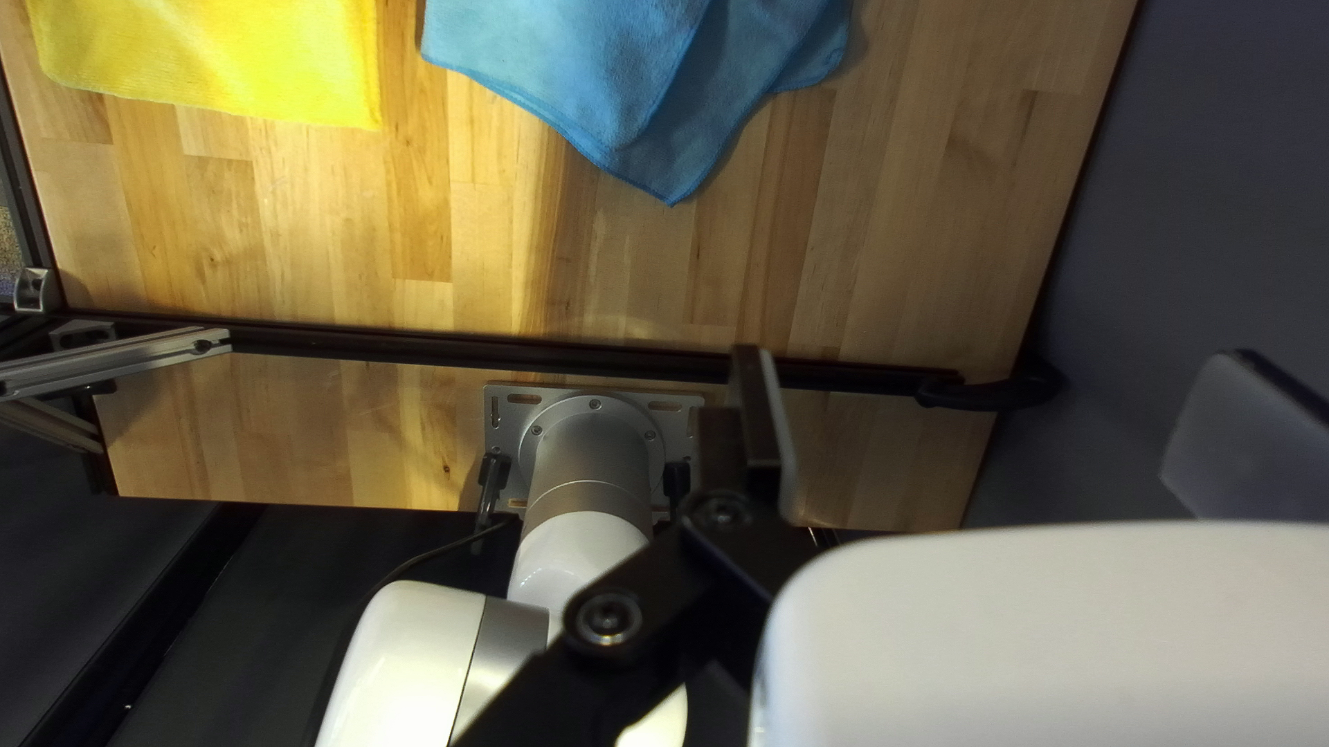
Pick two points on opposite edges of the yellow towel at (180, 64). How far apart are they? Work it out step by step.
True span ~ 21.2 cm
Opposite edges: (41, 64), (376, 64)
Apparent span = 376 - 41 = 335 px
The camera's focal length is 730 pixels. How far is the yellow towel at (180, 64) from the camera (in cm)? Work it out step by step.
Depth = focal length * true span / apparent span = 730 * 21.2 / 335 = 46.2 cm
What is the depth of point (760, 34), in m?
0.497
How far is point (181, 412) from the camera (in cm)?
59.7
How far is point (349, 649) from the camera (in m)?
0.355
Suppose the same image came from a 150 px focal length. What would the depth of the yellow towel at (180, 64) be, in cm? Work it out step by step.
Depth = focal length * true span / apparent span = 150 * 21.2 / 335 = 9.5 cm
